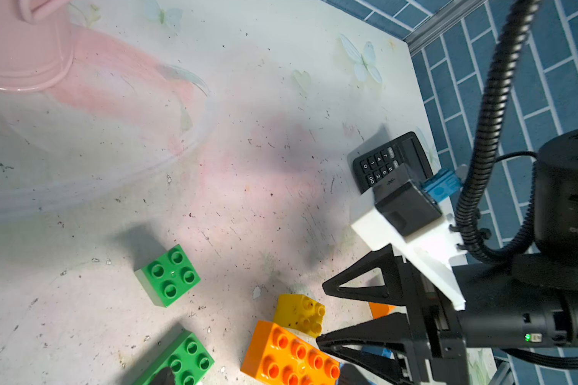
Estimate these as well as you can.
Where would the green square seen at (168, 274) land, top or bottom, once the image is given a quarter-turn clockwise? top
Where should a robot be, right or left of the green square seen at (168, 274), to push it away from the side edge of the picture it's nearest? left
